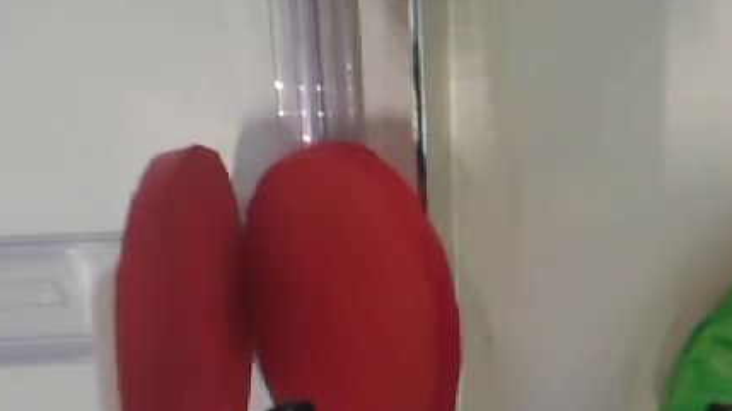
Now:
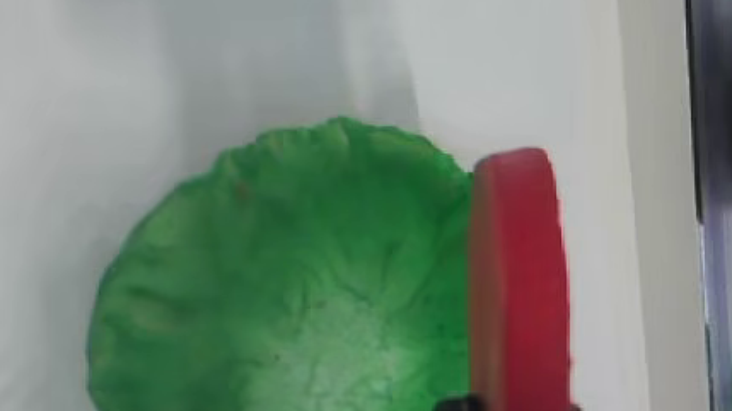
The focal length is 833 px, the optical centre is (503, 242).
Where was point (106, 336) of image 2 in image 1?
[689, 375]
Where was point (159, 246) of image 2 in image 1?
out of view
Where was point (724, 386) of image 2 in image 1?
out of view
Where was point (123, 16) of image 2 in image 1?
out of view
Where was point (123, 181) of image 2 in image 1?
[708, 235]
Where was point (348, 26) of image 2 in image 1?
out of view
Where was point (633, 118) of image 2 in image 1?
out of view
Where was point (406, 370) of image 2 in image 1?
out of view
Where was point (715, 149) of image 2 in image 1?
out of view
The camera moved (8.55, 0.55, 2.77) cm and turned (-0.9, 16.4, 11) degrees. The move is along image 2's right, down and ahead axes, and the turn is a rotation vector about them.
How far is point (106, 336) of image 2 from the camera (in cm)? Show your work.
Same point in image 1: (689, 375)
Lens distortion: small
Without the rotation = (689, 375) rotated by (0.9, -16.4, -11) degrees = (469, 344)
Shift in x = 469 − 106 = 363 px
Pixels from centre = 469 − 503 = -34 px
Depth = (focal length × move right − pixels from centre × move ahead) ÷ shift = (833 × 8.55 − (-34) × 2.77) ÷ 363 = (7122.15 − (-94.18)) ÷ 363 = 7216.33 ÷ 363 = 19.9 cm
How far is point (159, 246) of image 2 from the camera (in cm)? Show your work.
Same point in image 1: out of view, so can't triangulate
Depth ≈ 20.3 cm
